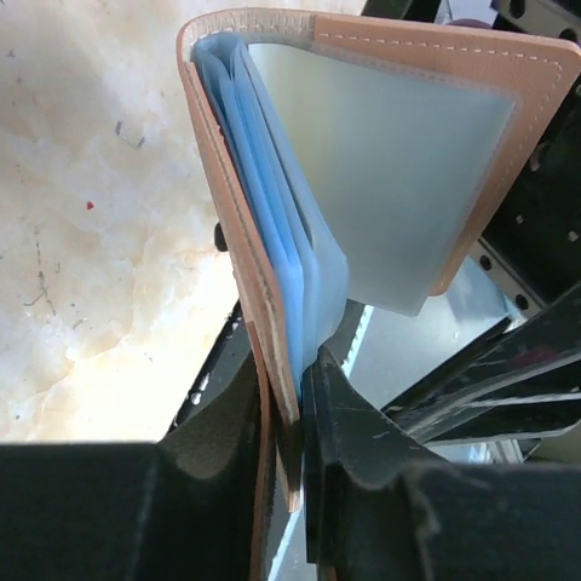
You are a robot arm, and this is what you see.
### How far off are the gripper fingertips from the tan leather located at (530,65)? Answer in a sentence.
The separation between the fingertips and the tan leather located at (530,65) measures 0.094 metres.

